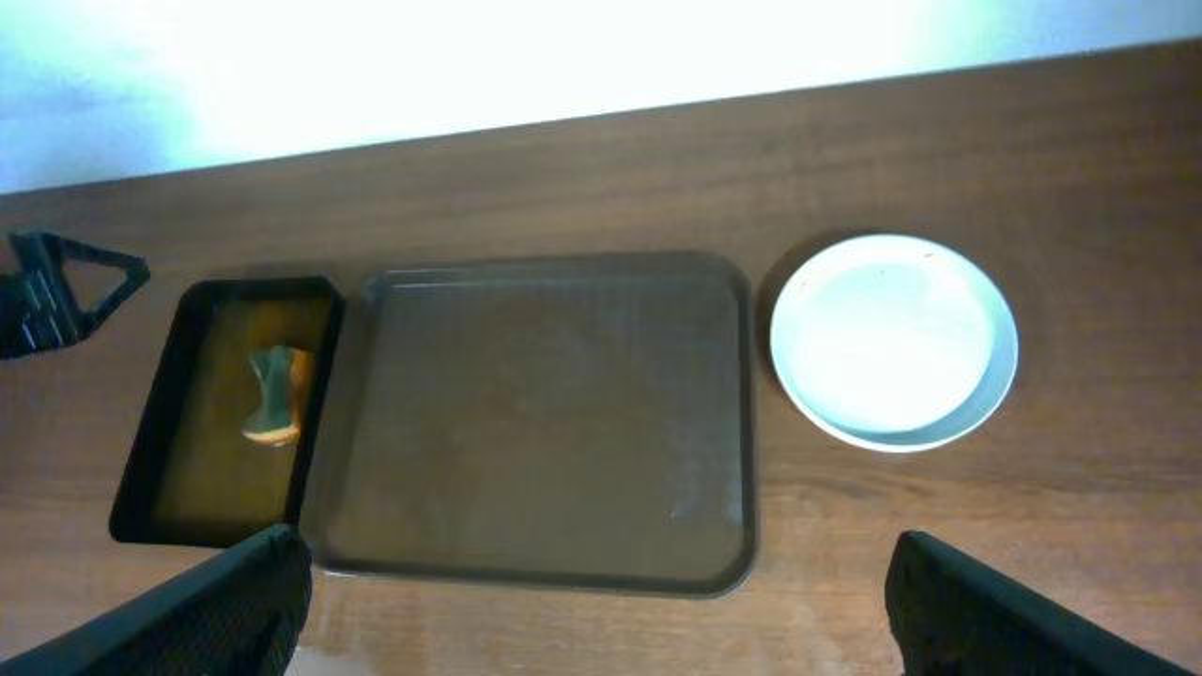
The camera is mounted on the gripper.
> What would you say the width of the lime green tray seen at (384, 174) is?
I can't find the lime green tray in this picture.
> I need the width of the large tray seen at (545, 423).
Around 38 centimeters
